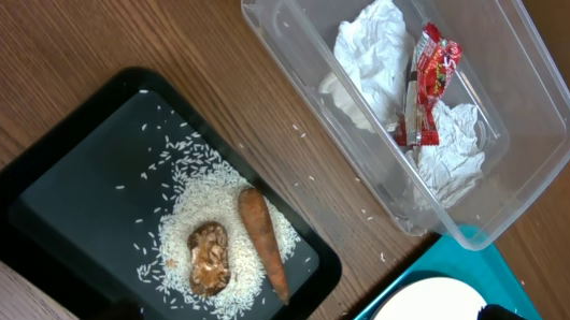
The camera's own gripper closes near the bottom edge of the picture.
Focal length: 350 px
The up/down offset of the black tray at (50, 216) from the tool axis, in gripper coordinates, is 3.0 inches down.
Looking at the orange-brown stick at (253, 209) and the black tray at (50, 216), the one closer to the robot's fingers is the orange-brown stick.
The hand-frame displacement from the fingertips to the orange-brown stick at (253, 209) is 2.1 inches left, 3.3 inches down and 8.3 inches forward.
